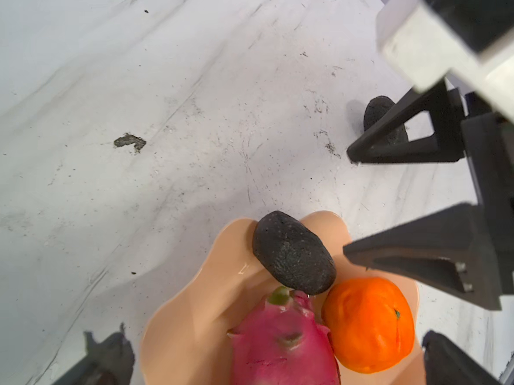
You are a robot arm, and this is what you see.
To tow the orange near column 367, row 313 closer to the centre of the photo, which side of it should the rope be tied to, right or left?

Left

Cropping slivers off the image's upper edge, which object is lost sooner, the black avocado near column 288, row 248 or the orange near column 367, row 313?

The black avocado

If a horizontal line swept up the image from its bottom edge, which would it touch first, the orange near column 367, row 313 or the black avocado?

The orange

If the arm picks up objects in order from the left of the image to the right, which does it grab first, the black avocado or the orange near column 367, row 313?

The black avocado

